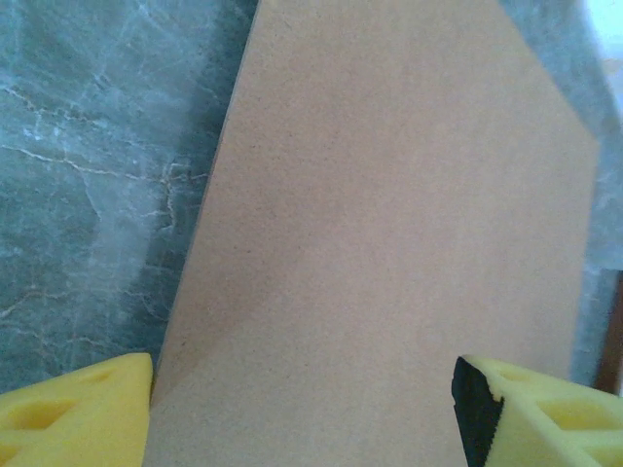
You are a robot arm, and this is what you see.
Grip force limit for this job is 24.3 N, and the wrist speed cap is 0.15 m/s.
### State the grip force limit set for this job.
The grip force limit is 24.3 N.

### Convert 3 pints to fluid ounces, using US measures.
Three US pints is 48 US fluid ounces.

### Am I right that the board seen at (389, 214) is closer to the camera than pixel (23, 310), or not? Return a boolean.
false

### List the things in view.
Yellow gripper jaws, brown board, blue-grey marbled surface, dark brown strip at the right edge

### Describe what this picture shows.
Two yellow gripper jaws are held over a plain flat brown board lying on a blue-grey marbled surface with pale veins.

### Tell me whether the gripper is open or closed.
The gripper is open, with its two jaws spread well apart.

### Depth reading at pixel (562, 162)? Round it. Reply in plain English.
Depth: 27cm.

